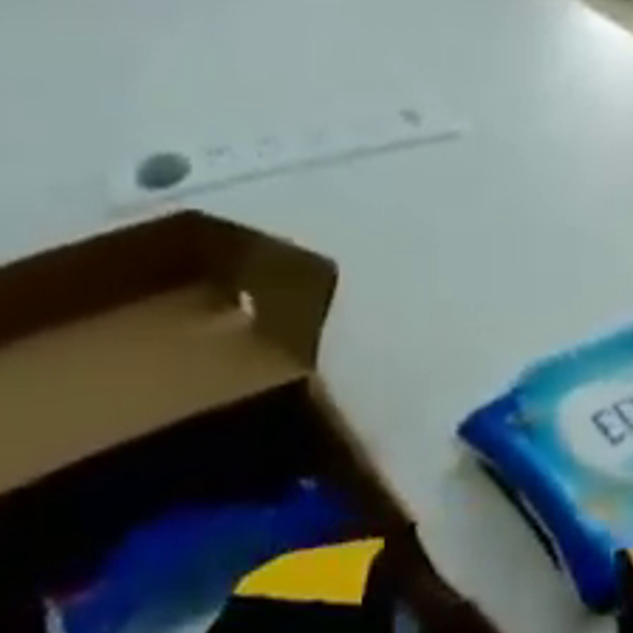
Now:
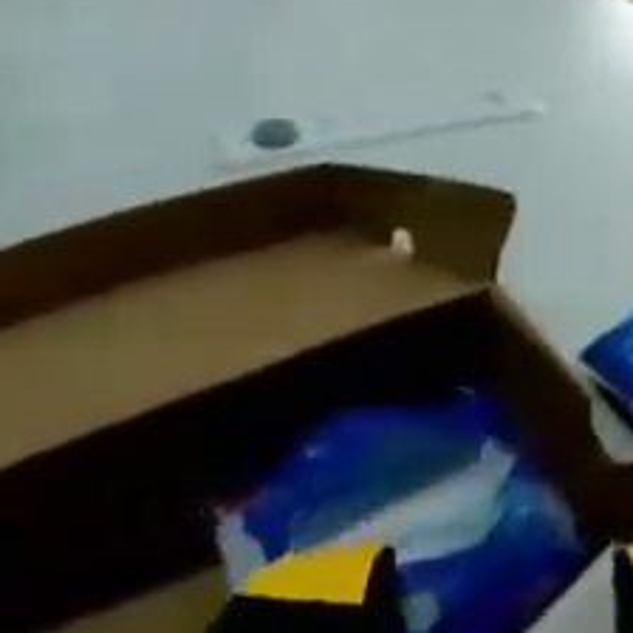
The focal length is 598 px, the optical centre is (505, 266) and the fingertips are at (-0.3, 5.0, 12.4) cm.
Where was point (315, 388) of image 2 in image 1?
[150, 476]
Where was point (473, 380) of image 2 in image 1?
[315, 471]
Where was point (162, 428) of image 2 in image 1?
[16, 510]
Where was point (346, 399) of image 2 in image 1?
[177, 493]
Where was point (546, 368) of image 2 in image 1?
[367, 476]
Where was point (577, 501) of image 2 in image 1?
[424, 616]
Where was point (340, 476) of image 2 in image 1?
[160, 579]
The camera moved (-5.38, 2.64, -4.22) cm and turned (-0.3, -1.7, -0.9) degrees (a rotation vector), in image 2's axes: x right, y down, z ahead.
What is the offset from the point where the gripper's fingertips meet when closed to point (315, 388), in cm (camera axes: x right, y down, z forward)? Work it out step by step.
Match in image 1: (150, 476)
Lens distortion: too large to triangulate
Depth by eye ≈ 20.8 cm
Right of the camera ≈ -7.0 cm
Down from the camera ≈ 4.4 cm
From the fingertips = (right, down, depth) − fingertips = (-7.0, 4.4, 20.8) − (-0.3, 5.0, 12.4) = (-6.7, -0.6, 8.4) cm
Between the fingers? no
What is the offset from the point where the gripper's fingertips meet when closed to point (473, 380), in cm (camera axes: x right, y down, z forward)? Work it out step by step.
Match in image 1: (315, 471)
Lens distortion: too large to triangulate
Depth by eye ≈ 25.3 cm
Right of the camera = (x − centre x) × depth / focal length = (473 − 505) × 25.3 / 598 = -1.4 cm
Down from the camera = (y − centre y) × depth / focal length = (380 − 266) × 25.3 / 598 = 4.8 cm
From the fingertips = (right, down, depth) − fingertips = (-1.4, 4.8, 25.3) − (-0.3, 5.0, 12.4) = (-1.1, -0.2, 12.9) cm
Between the fingers? no
